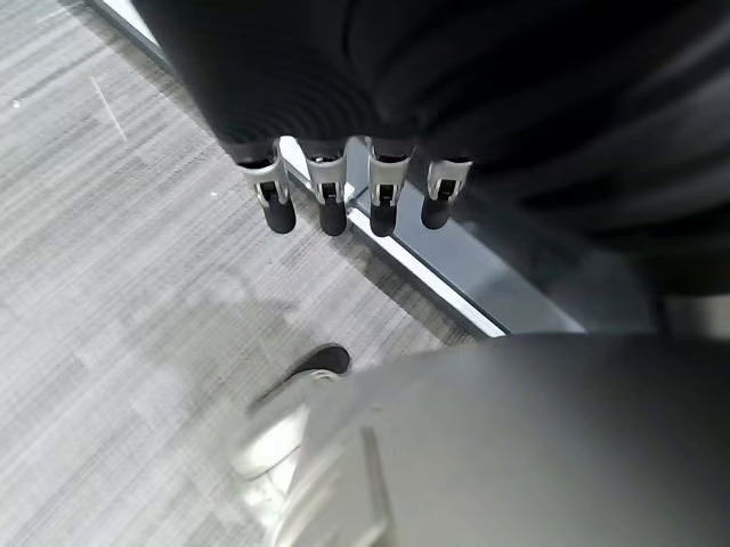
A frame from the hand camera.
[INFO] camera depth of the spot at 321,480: 0.144 meters.
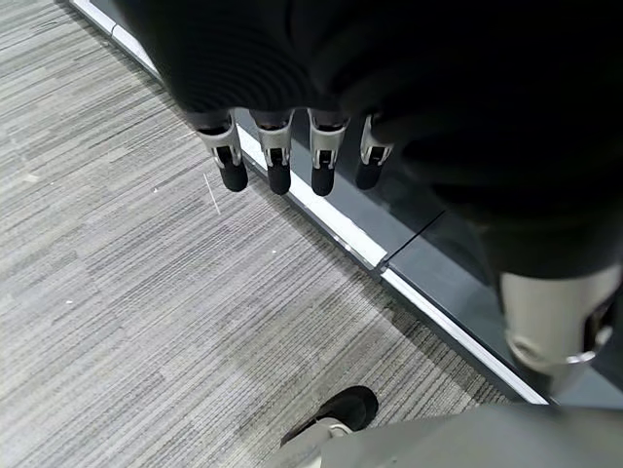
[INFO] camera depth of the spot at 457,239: 0.549 meters.
